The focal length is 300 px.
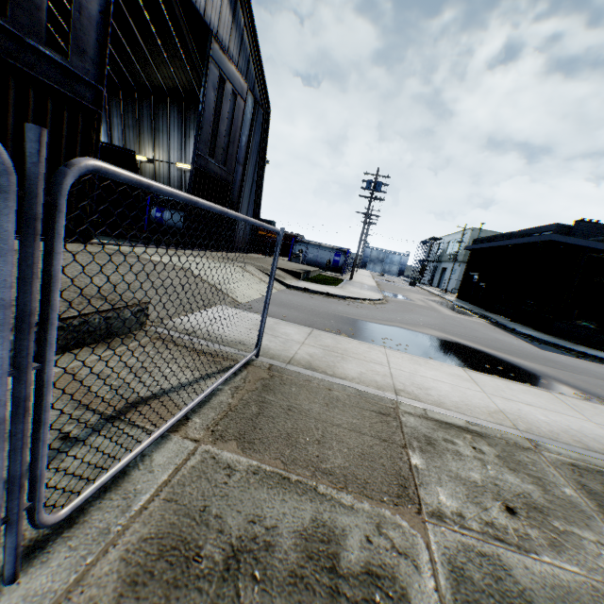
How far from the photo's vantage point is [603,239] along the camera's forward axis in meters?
21.1

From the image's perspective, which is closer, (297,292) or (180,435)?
(180,435)

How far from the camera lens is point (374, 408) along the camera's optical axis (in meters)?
4.30

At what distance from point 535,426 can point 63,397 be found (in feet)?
21.5

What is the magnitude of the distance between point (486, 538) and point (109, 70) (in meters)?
33.2

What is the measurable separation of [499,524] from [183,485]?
2743 mm

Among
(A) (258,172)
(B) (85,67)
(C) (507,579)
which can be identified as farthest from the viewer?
(A) (258,172)

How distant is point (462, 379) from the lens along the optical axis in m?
6.40

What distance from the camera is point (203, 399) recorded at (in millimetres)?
3582

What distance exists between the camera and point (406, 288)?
37812 mm

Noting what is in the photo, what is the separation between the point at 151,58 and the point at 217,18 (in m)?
9.89

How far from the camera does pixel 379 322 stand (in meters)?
11.8

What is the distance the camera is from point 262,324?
16.3 ft

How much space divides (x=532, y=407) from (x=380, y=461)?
14.3 ft

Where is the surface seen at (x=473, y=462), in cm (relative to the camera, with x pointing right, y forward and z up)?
(199, 350, -187)

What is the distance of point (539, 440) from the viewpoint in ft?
14.5

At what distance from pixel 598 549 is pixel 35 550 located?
427 centimetres

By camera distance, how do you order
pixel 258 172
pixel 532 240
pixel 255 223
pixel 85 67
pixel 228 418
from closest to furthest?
pixel 228 418 < pixel 255 223 < pixel 85 67 < pixel 532 240 < pixel 258 172

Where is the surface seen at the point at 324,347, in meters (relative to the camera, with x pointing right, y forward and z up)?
(0.48, 6.51, -0.99)

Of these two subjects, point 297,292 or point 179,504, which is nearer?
point 179,504

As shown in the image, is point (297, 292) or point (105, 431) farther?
point (297, 292)

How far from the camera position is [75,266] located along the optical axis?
6742mm

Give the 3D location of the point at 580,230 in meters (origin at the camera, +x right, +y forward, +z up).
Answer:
(23.20, 25.12, 5.93)
